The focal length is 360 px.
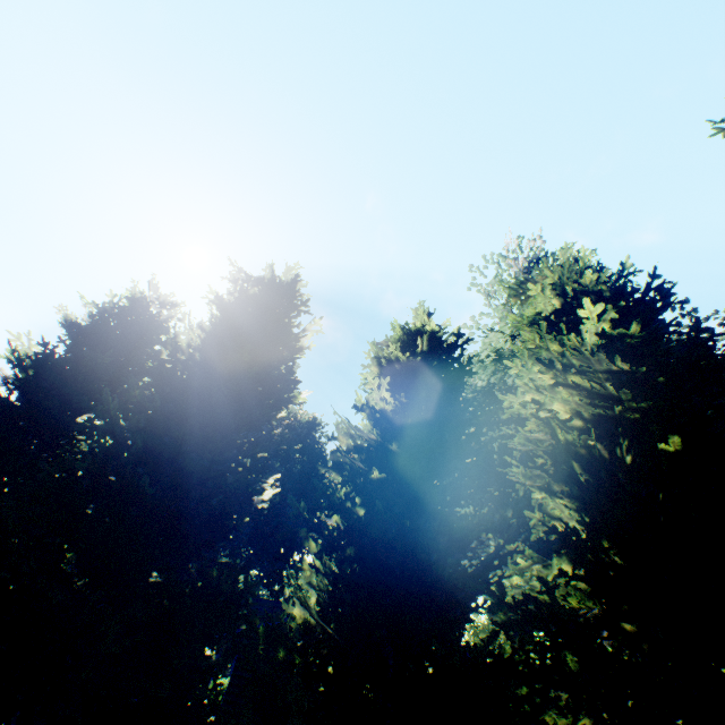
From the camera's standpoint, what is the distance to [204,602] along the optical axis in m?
6.56

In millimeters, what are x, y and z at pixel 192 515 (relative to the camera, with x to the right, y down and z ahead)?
(-3432, 3090, 7297)

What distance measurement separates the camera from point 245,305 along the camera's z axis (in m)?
10.8

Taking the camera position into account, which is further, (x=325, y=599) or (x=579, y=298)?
(x=579, y=298)

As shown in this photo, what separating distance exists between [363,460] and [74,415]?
26.2 ft

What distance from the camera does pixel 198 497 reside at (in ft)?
23.6

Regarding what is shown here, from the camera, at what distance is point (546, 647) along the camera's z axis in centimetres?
607

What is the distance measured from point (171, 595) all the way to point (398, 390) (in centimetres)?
670

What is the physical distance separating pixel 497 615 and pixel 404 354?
231 inches

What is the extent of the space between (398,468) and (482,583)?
8.00 feet

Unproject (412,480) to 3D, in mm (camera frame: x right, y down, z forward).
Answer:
(983, 2309, 7070)

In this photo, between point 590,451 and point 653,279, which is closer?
point 590,451

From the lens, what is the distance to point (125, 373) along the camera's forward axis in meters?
10.1

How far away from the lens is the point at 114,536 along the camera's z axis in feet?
21.6

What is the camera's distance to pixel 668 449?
6289 mm

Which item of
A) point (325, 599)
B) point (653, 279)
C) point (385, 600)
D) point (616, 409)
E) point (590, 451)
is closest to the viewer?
point (325, 599)

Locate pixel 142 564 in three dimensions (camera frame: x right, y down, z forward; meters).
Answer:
(-3.98, 3.65, 6.55)

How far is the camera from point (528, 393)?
33.2ft

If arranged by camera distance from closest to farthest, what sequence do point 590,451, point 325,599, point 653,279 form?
1. point 325,599
2. point 590,451
3. point 653,279

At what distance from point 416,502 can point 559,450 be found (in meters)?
2.93

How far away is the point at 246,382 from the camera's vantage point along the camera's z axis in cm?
895

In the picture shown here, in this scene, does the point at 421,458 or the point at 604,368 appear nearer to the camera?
the point at 421,458

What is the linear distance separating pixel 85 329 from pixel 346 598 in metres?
10.6
